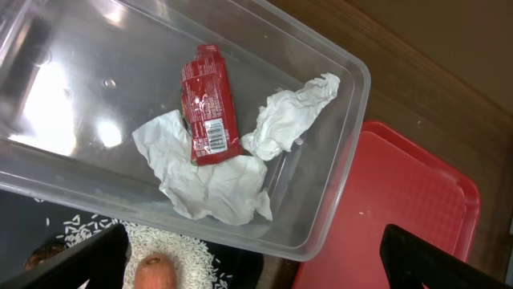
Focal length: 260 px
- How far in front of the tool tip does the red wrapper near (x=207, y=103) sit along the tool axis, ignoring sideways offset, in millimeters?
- Still 172 mm.
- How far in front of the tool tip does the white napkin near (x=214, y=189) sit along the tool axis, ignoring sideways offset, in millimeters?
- Still 144 mm.
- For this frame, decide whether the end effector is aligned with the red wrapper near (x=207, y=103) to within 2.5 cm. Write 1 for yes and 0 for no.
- 0
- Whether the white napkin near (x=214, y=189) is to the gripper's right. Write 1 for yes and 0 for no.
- 0
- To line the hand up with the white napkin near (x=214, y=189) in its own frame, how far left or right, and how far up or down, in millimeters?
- It's 42 mm to the left and 83 mm down in the gripper's frame.
